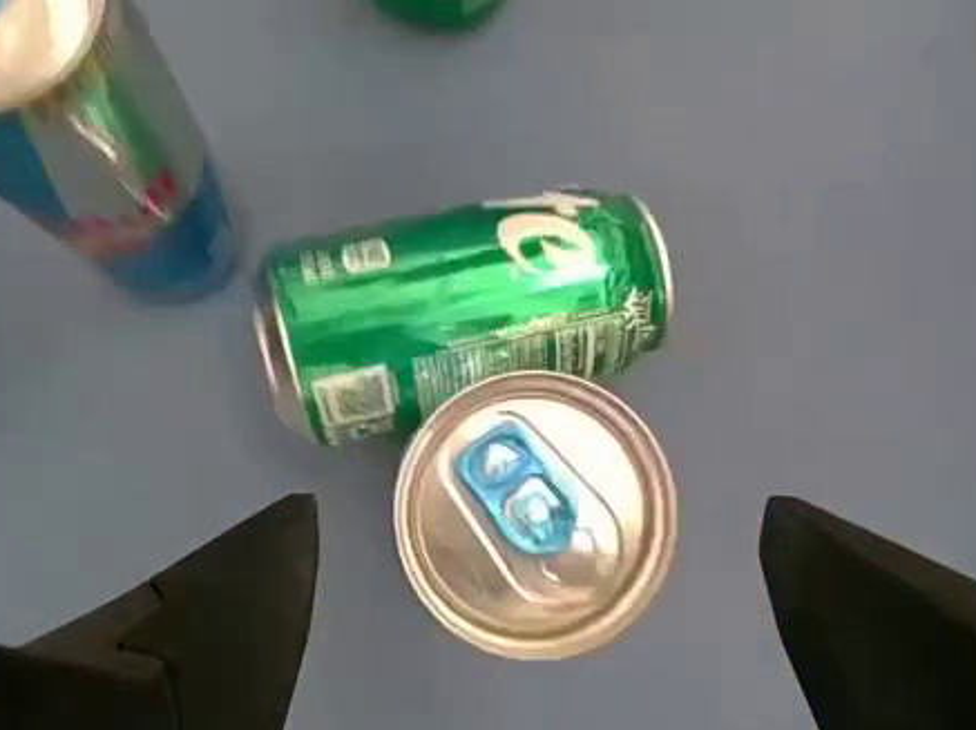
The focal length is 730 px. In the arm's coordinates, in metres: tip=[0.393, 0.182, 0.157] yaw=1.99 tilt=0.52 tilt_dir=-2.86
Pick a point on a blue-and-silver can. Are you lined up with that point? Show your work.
Blue-and-silver can: at (27, 81)
Where the gripper would land: (535, 529)
Gap right in the picture ≈ -0.087 m
Gap up in the picture ≈ 0.075 m
Picture right, in the arm's axes = (cos(yaw), sin(yaw)) = (cos(1.99), sin(1.99)) = (-0.407, 0.913)
Picture up, in the arm's axes = (-sin(yaw), cos(yaw)) = (-0.913, -0.407)
Move = gap right * picture right + gap up * picture up = -0.087 * (-0.407, 0.913) + 0.075 * (-0.913, -0.407) = (-0.033, -0.110) m
Goal = tip + move = (0.393, 0.182) + (-0.033, -0.110) = (0.360, 0.072) m
Distance to move = sqrt((-0.033)^2 + (-0.110)^2) = 0.115 m
Lined up (within 0.02 m)? 0.115 >= 0.02, so no
